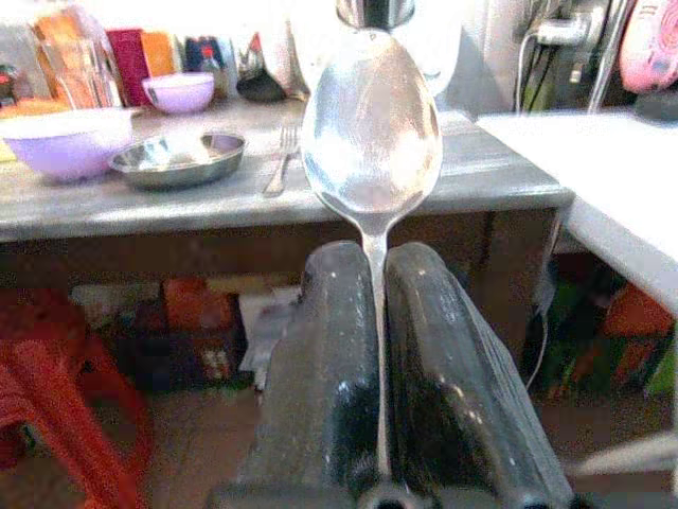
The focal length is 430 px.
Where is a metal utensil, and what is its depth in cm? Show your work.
Location: (146, 174)
Edge pixels: (114, 168), (241, 153)
Apparent span = √((241 - 114)² + (168 - 153)²) = 128 px
Real span ≈ 13.3 cm
Distance = focal length · real span / apparent span = 430 · 13.3 / 128 = 44.7 cm
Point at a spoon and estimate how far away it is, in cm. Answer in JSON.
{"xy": [371, 133], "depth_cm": 11.8}
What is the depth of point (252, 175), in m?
0.481
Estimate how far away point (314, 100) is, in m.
0.121
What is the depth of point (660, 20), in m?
0.579
